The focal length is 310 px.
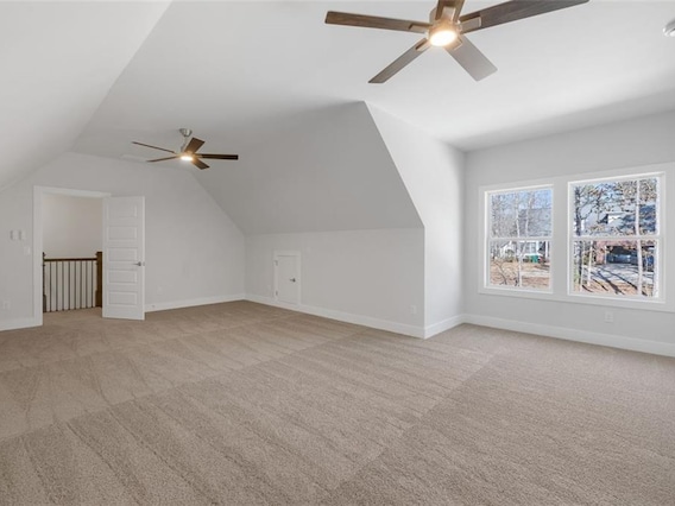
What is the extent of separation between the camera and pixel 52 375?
2970 mm

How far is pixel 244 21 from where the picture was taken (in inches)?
81.8

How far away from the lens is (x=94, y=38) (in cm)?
187

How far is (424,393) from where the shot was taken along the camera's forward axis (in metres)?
2.80

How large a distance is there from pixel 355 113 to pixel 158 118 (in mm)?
2341

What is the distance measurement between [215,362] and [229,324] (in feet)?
5.55

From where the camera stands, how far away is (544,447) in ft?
6.85

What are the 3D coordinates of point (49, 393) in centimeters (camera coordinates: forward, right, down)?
(262, -249, 122)

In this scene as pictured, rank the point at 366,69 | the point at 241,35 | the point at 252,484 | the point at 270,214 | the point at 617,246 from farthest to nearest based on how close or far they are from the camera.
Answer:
the point at 270,214, the point at 617,246, the point at 366,69, the point at 241,35, the point at 252,484

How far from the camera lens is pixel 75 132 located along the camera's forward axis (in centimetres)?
398

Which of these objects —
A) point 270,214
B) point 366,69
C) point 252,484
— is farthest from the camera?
point 270,214

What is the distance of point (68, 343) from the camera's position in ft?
12.9

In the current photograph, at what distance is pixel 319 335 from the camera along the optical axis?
4493 millimetres

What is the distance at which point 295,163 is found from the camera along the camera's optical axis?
15.5 ft

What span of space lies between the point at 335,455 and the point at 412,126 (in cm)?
380

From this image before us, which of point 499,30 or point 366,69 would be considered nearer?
point 499,30

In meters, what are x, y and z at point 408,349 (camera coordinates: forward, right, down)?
(3.92, 0.88, 1.21)

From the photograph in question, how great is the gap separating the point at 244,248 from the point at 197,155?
3.69 m

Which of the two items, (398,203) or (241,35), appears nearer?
(241,35)

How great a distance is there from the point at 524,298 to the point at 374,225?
2.49 m

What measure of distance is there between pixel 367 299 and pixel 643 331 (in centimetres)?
344

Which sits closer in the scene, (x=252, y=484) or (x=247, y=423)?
(x=252, y=484)

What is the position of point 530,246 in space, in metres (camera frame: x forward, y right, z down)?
(4.85, 2.93, -0.10)
